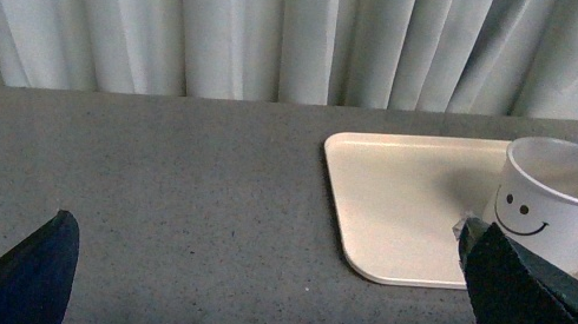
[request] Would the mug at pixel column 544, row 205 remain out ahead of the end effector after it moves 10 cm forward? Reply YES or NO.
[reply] YES.
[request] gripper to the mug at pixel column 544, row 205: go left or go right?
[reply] Right, as far as I can tell.
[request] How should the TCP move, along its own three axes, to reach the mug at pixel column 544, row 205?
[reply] Move 23.3 cm to the right, 15.4 cm down and 19.7 cm forward.
